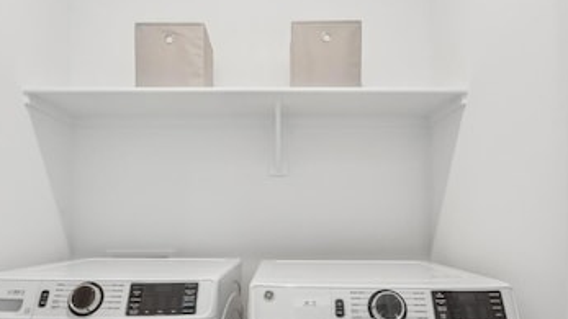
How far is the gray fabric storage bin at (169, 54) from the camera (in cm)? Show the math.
Edge pixels: (134, 55), (213, 56)
Actual span ≈ 28.1 cm
Apparent span = √((213 - 134)² + (56 - 55)²) = 79 px
Focal length ≈ 460 px
Depth = focal length × actual span / apparent span = 460 × 28.1 / 79 = 163.6 cm
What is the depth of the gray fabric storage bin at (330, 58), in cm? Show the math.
Edge pixels: (289, 53), (361, 53)
Actual span ≈ 25.5 cm
Apparent span = 361 - 289 = 72 px
Depth = focal length × actual span / apparent span = 460 × 25.5 / 72 = 162.9 cm
